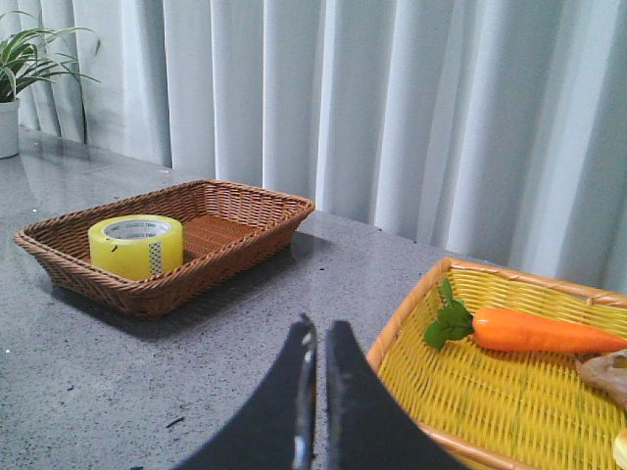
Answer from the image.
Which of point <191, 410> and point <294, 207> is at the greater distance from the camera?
point <294, 207>

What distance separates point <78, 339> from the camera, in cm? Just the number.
49.0

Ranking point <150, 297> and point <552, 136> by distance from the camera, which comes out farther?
point <552, 136>

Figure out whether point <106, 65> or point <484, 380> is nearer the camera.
point <484, 380>

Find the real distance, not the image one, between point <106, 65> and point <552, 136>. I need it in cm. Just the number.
101.0

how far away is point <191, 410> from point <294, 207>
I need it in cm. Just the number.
38.1

